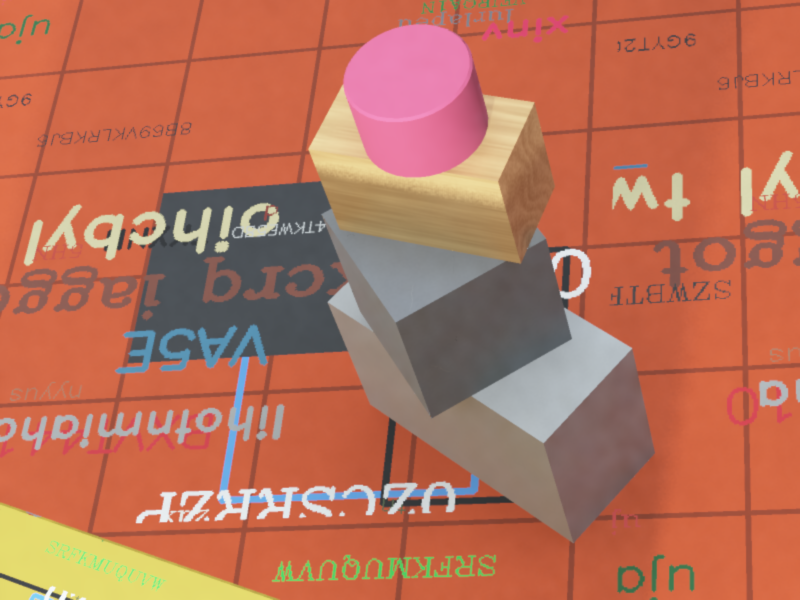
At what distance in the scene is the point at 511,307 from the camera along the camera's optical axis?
0.512m

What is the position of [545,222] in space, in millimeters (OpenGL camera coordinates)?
(48, 25, -631)

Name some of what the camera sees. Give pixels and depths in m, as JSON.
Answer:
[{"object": "block", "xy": [453, 311], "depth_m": 0.501}]

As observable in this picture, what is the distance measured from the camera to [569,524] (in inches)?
21.64

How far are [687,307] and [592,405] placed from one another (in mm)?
85

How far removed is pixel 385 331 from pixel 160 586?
15.5cm

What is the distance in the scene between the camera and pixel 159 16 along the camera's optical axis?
733 millimetres

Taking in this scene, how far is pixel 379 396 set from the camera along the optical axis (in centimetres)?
59.0

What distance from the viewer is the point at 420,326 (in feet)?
1.638

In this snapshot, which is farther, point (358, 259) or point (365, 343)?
point (365, 343)

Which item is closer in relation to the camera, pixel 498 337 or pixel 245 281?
pixel 498 337

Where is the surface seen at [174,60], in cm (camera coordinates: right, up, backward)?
(-8.4, 8.9, -71.7)

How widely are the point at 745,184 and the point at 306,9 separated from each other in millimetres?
188

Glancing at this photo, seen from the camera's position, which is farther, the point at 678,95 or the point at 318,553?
the point at 678,95

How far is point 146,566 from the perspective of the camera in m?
0.386

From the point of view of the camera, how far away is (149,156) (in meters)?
0.690

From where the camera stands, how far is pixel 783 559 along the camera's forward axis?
539 mm

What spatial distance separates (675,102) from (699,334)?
97 millimetres
